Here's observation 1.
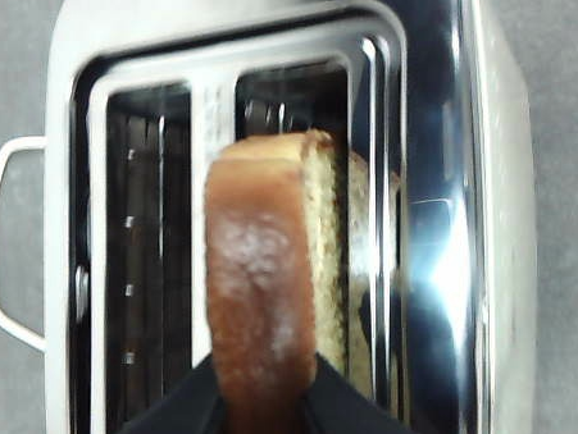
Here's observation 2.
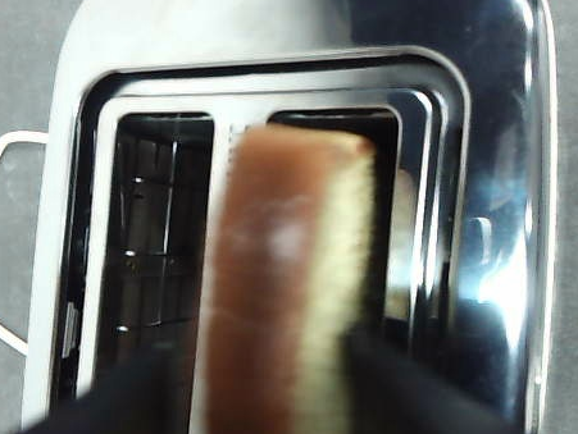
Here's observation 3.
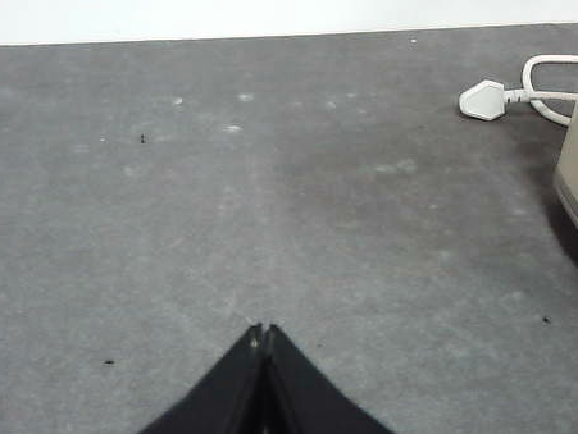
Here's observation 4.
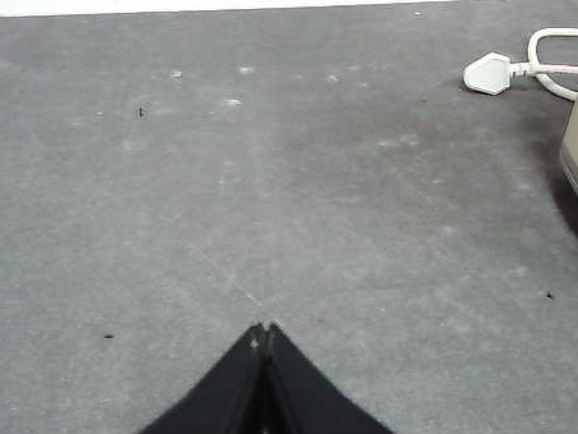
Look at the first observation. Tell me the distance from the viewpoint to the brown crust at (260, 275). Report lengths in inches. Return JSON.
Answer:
{"estimate_in": 3.5}
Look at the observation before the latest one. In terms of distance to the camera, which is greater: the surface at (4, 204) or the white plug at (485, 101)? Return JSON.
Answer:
{"estimate": "white plug at (485, 101)"}
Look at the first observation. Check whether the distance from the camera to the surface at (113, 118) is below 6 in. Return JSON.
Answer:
{"estimate": false}
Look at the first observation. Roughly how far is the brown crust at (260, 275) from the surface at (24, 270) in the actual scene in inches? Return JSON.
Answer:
{"estimate_in": 17.7}
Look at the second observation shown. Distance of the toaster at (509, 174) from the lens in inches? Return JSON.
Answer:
{"estimate_in": 5.2}
